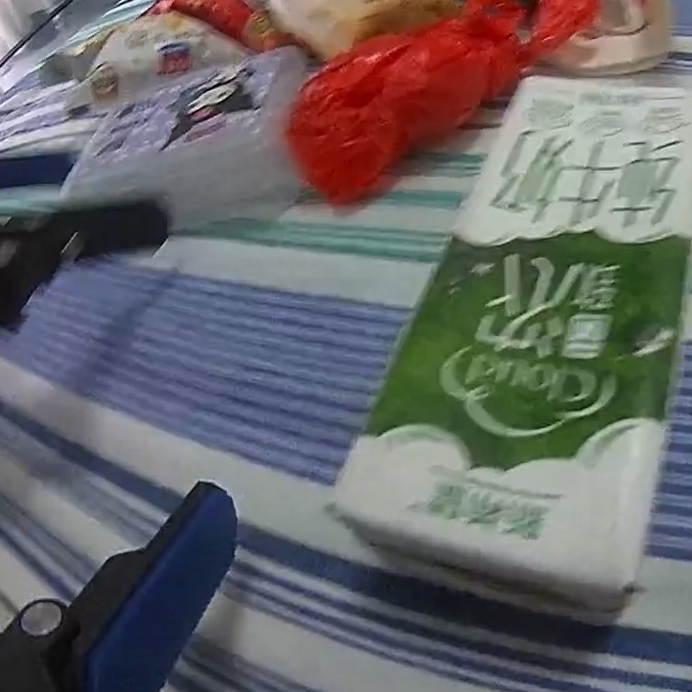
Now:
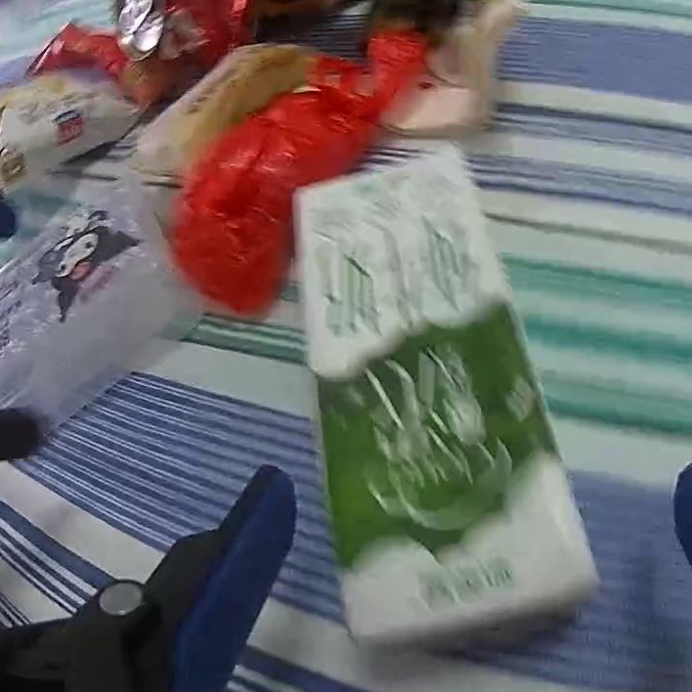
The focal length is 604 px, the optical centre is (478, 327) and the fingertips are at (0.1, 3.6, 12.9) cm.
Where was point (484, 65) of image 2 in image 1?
[657, 10]
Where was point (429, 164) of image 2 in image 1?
[663, 92]
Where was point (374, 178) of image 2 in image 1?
[604, 92]
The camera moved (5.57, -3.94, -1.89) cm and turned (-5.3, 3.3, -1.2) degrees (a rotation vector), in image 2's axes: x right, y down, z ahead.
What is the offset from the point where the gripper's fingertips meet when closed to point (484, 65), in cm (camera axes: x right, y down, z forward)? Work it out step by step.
Same point in image 1: (657, 10)
Lens distortion: too large to triangulate
Estimated depth ≈ 19.5 cm
Right of the camera ≈ 0.2 cm
Down from the camera ≈ -9.0 cm
Offset = (right, down, depth) - fingertips = (0.2, -9.0, 19.5) - (0.1, 3.6, 12.9) = (0.1, -12.6, 6.6) cm
Between the fingers? no
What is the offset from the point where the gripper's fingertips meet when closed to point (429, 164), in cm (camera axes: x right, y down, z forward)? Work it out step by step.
Same point in image 1: (663, 92)
Lens distortion: too large to triangulate
Estimated depth ≈ 15.7 cm
Right of the camera = (x - centre x) · depth / focal length = (429 - 478) · 15.7 / 604 = -1.3 cm
Down from the camera = (y - centre y) · depth / focal length = (164 - 327) · 15.7 / 604 = -4.2 cm
Offset = (right, down, depth) - fingertips = (-1.3, -4.2, 15.7) - (0.1, 3.6, 12.9) = (-1.4, -7.8, 2.8) cm
Between the fingers? no
